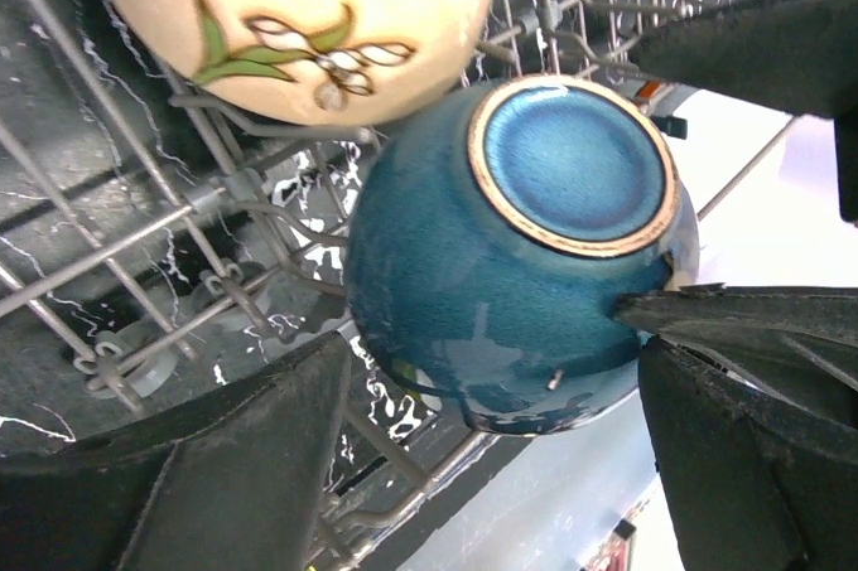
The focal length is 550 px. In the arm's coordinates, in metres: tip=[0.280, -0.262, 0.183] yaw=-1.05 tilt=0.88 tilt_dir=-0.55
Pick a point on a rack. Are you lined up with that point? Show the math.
Rack: at (101, 256)
Where the gripper would land if lowered vertically: (491, 338)
Error right in the image: about -0.061 m
Error up in the image: about 0.003 m
Image right, in the arm's axes = (cos(yaw), sin(yaw)) = (cos(-1.05), sin(-1.05)) = (0.498, -0.867)
Image up, in the arm's axes = (-sin(yaw), cos(yaw)) = (0.867, 0.498)
Move = error right * image right + error up * image up = -0.061 * (0.498, -0.867) + 0.003 * (0.867, 0.498) = (-0.028, 0.054) m
Goal = tip + move = (0.280, -0.262) + (-0.028, 0.054) = (0.252, -0.208) m
Length of the move = sqrt((-0.028)^2 + 0.054^2) = 0.061 m
Lined up (within 0.02 m)? 0.061 >= 0.02, so no
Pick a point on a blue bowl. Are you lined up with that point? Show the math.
Blue bowl: at (480, 281)
Where the gripper would land if lowered vertically: (491, 338)
Error right in the image: about -0.004 m
Error up in the image: about 0.019 m
Image right, in the arm's axes = (cos(yaw), sin(yaw)) = (cos(-1.05), sin(-1.05)) = (0.498, -0.867)
Image up, in the arm's axes = (-sin(yaw), cos(yaw)) = (0.867, 0.498)
Move = error right * image right + error up * image up = -0.004 * (0.498, -0.867) + 0.019 * (0.867, 0.498) = (0.014, 0.013) m
Goal = tip + move = (0.280, -0.262) + (0.014, 0.013) = (0.294, -0.249) m
Length of the move = sqrt(0.014^2 + 0.013^2) = 0.019 m
Lined up (within 0.02 m)? 0.019 < 0.02, so yes
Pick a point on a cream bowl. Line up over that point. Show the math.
Cream bowl: at (303, 17)
Where the gripper would land if lowered vertically: (491, 338)
Error right in the image: about -0.017 m
Error up in the image: about 0.079 m
Image right, in the arm's axes = (cos(yaw), sin(yaw)) = (cos(-1.05), sin(-1.05)) = (0.498, -0.867)
Image up, in the arm's axes = (-sin(yaw), cos(yaw)) = (0.867, 0.498)
Move = error right * image right + error up * image up = -0.017 * (0.498, -0.867) + 0.079 * (0.867, 0.498) = (0.060, 0.054) m
Goal = tip + move = (0.280, -0.262) + (0.060, 0.054) = (0.340, -0.208) m
Length of the move = sqrt(0.060^2 + 0.054^2) = 0.081 m
Lined up already (within 0.02 m)? 0.081 >= 0.02, so no
